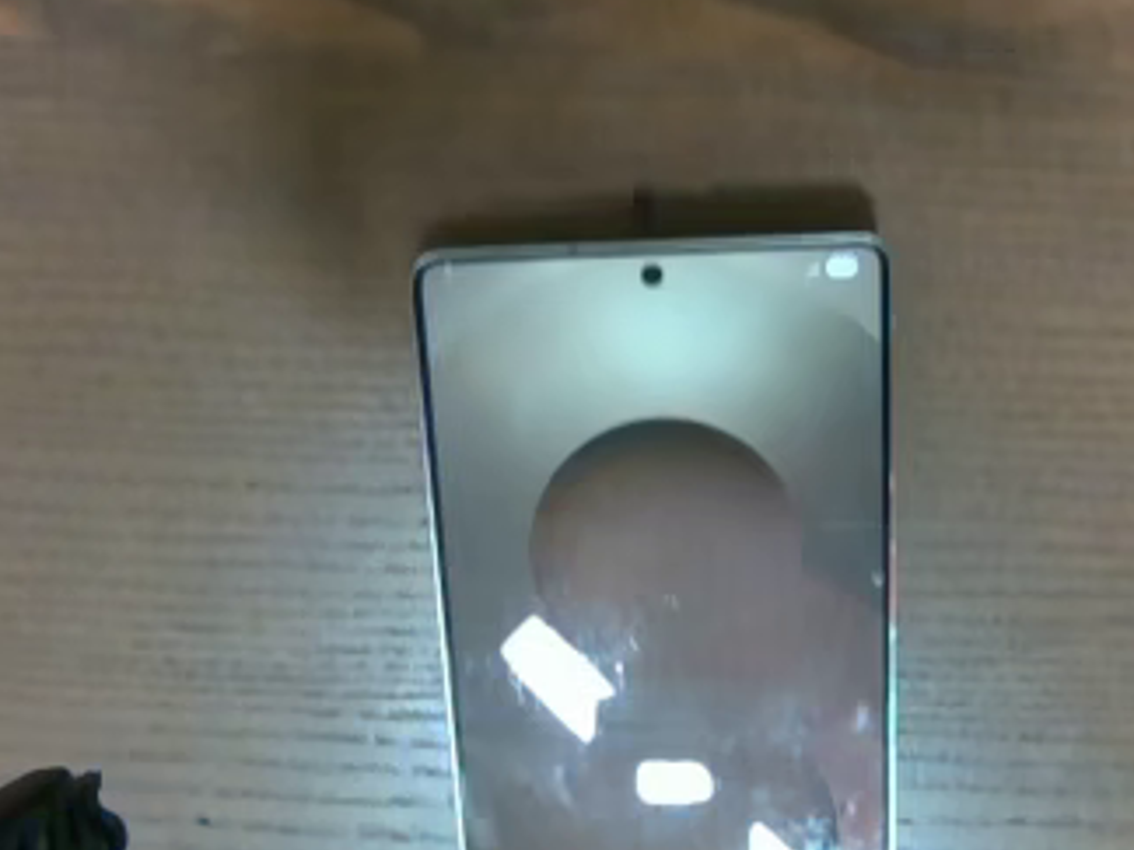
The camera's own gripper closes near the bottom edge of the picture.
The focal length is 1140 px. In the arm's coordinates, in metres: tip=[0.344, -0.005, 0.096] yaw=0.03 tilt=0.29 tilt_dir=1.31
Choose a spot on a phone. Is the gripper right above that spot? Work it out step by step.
Phone: pixel (656, 372)
Where the gripper would land: (641, 538)
Gap right in the image ≈ 0.002 m
Gap up in the image ≈ 0.029 m
Image right, in the arm's axes = (cos(yaw), sin(yaw)) = (cos(0.03), sin(0.03)) = (1.000, 0.030)
Image up, in the arm's axes = (-sin(yaw), cos(yaw)) = (-0.030, 1.000)
Move = gap right × image right + gap up × image up = 0.002 × (1.000, 0.030) + 0.029 × (-0.030, 1.000) = (0.001, 0.029) m
Target = tip + move = (0.344, -0.005) + (0.001, 0.029) = (0.345, 0.024) m
Distance to move = √(0.001² + 0.029²) = 0.029 m
Lined up (within 0.02 m)? 0.029 ≥ 0.02, so no
